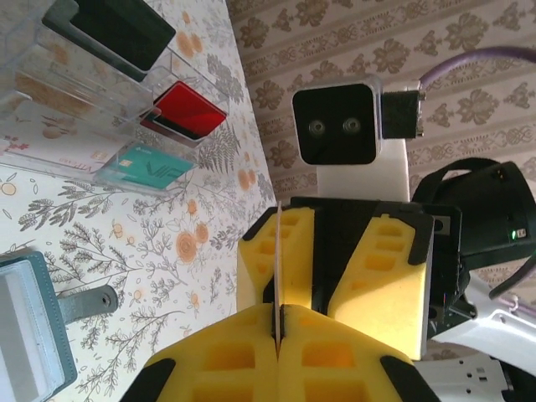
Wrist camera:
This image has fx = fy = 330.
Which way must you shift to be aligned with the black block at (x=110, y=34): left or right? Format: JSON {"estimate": "left"}
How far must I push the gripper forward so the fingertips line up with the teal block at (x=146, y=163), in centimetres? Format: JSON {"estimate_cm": 23.7}
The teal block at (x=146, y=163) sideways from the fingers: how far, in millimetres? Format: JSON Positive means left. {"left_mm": 126}
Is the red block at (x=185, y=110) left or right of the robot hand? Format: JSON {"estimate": "left"}
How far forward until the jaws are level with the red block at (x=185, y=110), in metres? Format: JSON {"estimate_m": 0.258}
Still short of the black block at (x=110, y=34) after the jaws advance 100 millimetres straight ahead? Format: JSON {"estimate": true}
